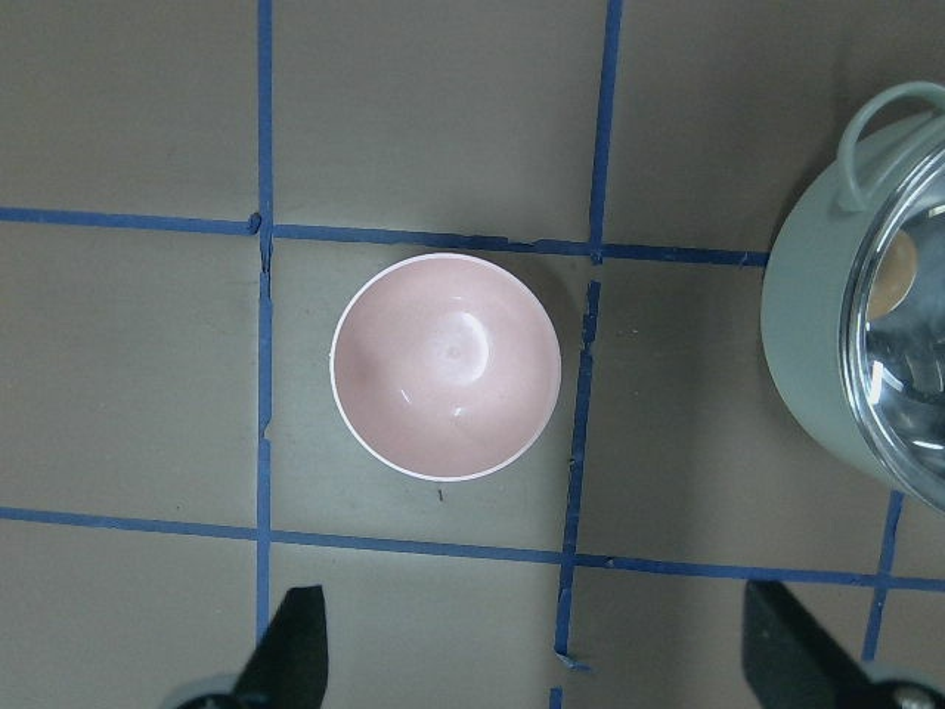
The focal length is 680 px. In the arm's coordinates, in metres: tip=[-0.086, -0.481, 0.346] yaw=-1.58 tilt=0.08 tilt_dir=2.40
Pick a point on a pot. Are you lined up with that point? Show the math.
Pot: pixel (854, 276)
Spot straight below the gripper: (519, 360)
Gap right in the picture: about 0.177 m
Gap up in the picture: about 0.063 m
Picture right, in the arm's axes = (cos(yaw), sin(yaw)) = (cos(-1.58), sin(-1.58)) = (-0.009, -1.000)
Picture up, in the arm's axes = (-sin(yaw), cos(yaw)) = (1.000, -0.009)
Move = gap right * picture right + gap up * picture up = 0.177 * (-0.009, -1.000) + 0.063 * (1.000, -0.009) = (0.061, -0.178) m
Goal = tip + move = (-0.086, -0.481) + (0.061, -0.178) = (-0.025, -0.659) m
Length of the move = sqrt(0.061^2 + (-0.178)^2) = 0.188 m
Lined up (within 0.02 m)? 0.188 >= 0.02, so no
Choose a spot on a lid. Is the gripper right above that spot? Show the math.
Lid: pixel (894, 309)
Spot straight below the gripper: (519, 360)
Gap right in the picture: about 0.244 m
Gap up in the picture: about 0.036 m
Picture right, in the arm's axes = (cos(yaw), sin(yaw)) = (cos(-1.58), sin(-1.58)) = (-0.009, -1.000)
Picture up, in the arm's axes = (-sin(yaw), cos(yaw)) = (1.000, -0.009)
Move = gap right * picture right + gap up * picture up = 0.244 * (-0.009, -1.000) + 0.036 * (1.000, -0.009) = (0.034, -0.244) m
Goal = tip + move = (-0.086, -0.481) + (0.034, -0.244) = (-0.052, -0.725) m
Length of the move = sqrt(0.034^2 + (-0.244)^2) = 0.246 m
Lined up (within 0.02 m)? 0.246 >= 0.02, so no
